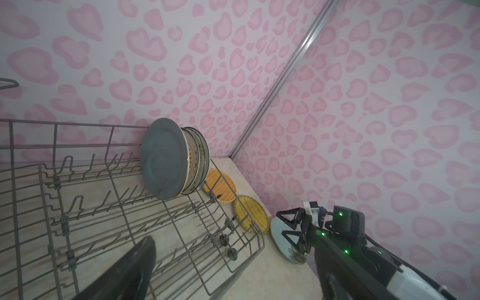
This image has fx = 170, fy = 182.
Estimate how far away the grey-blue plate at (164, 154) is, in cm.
46.0
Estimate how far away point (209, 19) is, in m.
0.50
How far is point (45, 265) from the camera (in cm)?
30.6
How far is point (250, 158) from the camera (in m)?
0.99
